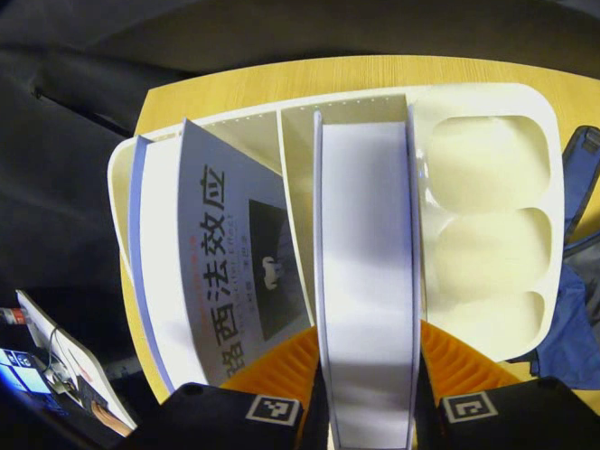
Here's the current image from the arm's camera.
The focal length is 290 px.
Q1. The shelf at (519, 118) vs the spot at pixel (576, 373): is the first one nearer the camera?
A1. yes

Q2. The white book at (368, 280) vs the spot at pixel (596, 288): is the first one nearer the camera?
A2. yes

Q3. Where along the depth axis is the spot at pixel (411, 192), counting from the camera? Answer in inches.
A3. That's 3.7 inches.

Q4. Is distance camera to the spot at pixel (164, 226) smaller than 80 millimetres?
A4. no

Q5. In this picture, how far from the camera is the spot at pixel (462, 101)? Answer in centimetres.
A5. Maybe 11.3 centimetres.

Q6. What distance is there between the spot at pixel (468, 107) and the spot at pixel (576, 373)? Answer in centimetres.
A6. It comes to 39.6 centimetres.

